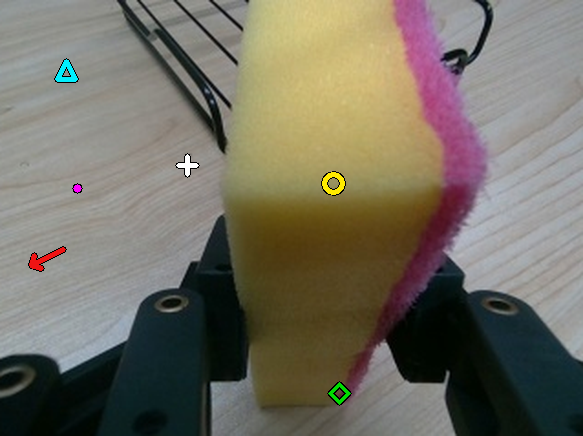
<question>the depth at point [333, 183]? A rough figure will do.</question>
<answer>4 cm</answer>
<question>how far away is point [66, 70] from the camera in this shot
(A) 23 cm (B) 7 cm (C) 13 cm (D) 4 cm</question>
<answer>(A)</answer>
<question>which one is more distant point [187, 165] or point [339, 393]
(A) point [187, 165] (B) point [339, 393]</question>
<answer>(A)</answer>
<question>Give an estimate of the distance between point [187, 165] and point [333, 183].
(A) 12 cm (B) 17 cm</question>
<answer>(B)</answer>
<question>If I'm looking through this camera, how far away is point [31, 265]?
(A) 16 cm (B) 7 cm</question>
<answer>(A)</answer>
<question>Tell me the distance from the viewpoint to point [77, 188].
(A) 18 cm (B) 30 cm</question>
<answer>(A)</answer>
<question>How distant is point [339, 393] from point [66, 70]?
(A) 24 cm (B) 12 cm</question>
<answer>(A)</answer>
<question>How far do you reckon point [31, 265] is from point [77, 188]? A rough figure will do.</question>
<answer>4 cm</answer>
